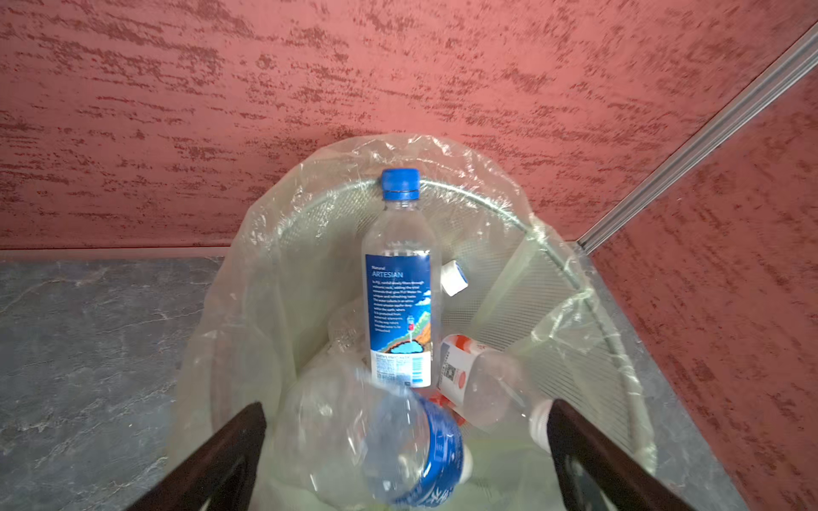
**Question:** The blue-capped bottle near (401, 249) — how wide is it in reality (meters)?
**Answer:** It's about 0.058 meters across.

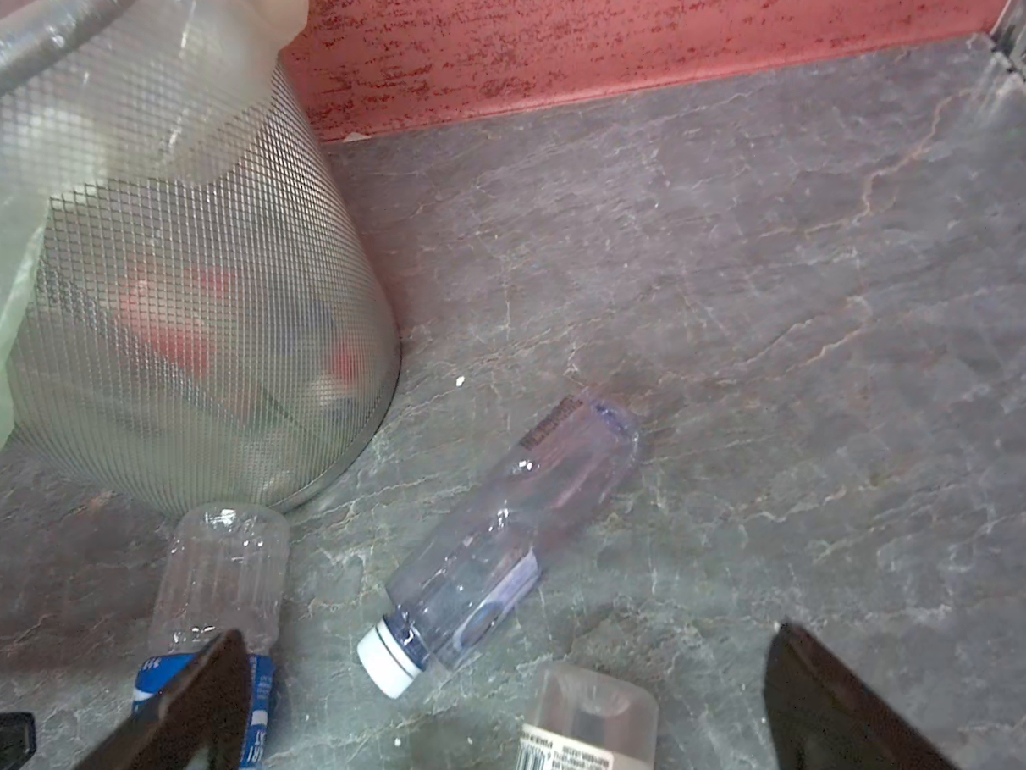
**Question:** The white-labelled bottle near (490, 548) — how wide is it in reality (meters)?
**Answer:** It's about 0.054 meters across.

